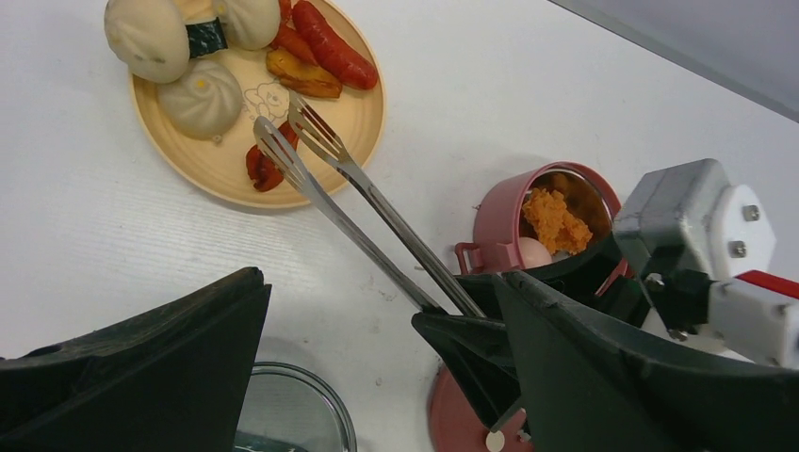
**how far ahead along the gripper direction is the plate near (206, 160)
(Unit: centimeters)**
Approximately 16.6 cm.

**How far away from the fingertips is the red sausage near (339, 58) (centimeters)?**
Approximately 26.3 cm.

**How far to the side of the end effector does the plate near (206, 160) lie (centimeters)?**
14.9 cm left.

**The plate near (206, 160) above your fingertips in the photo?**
Yes.

